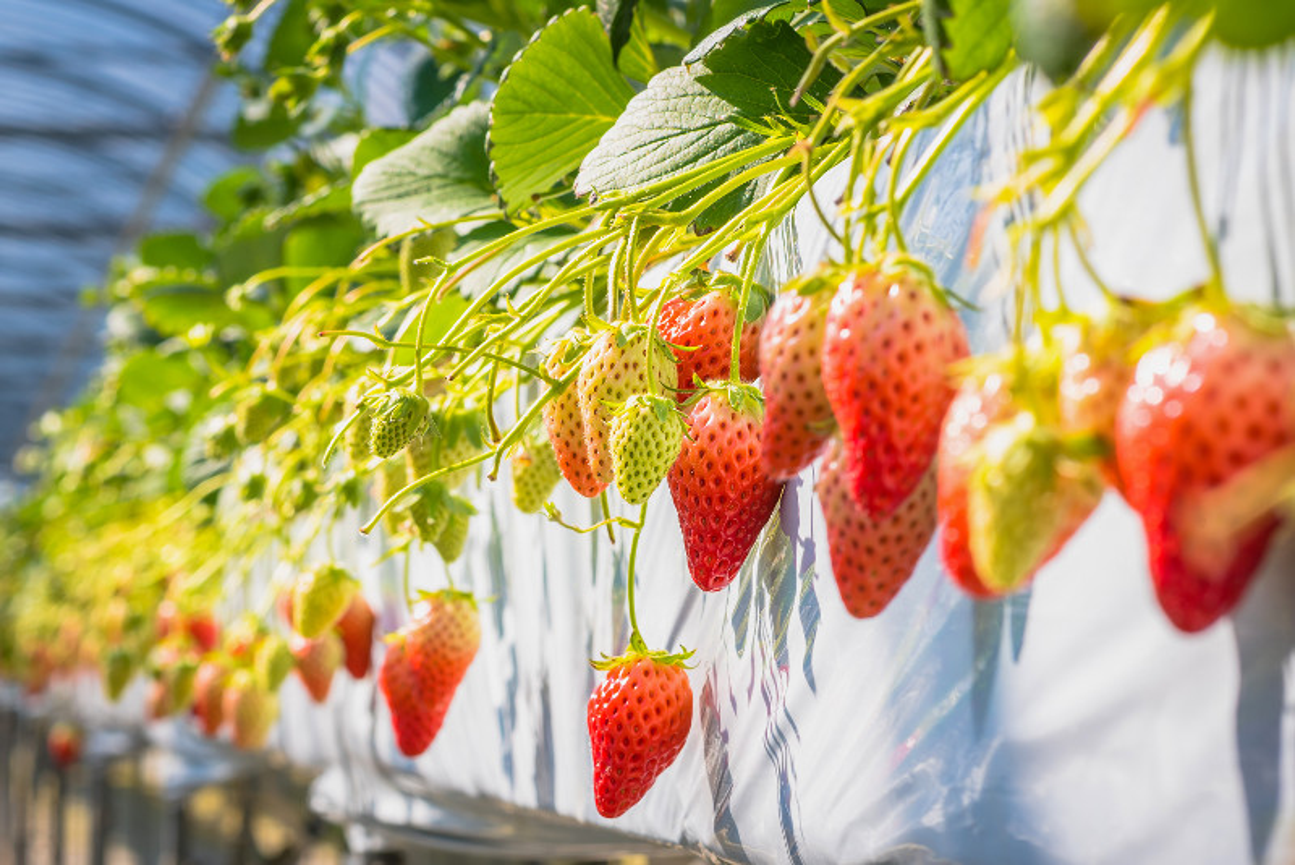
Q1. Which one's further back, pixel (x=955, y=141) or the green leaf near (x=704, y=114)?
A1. The green leaf near (x=704, y=114)

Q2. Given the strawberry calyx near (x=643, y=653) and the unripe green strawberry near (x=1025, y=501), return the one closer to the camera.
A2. The unripe green strawberry

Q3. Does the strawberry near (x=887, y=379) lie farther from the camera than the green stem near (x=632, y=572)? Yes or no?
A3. No

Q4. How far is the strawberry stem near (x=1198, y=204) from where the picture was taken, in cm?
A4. 32.5 centimeters

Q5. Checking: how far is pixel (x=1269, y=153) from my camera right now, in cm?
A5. 34.0 centimeters

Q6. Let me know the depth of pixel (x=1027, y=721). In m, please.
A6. 0.382 meters

